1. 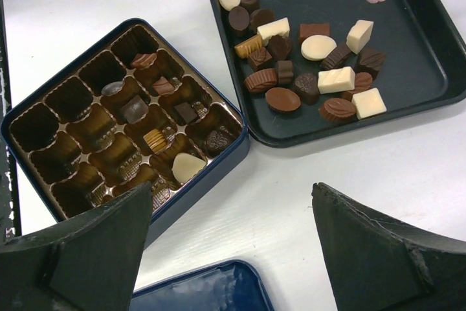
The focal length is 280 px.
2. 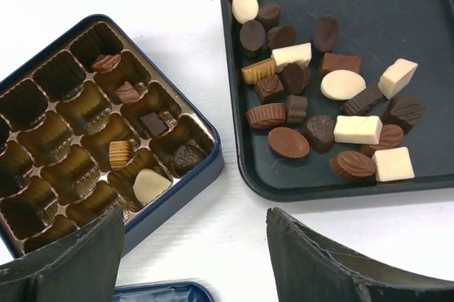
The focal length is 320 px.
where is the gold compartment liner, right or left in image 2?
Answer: Left
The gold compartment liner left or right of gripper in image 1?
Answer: Left
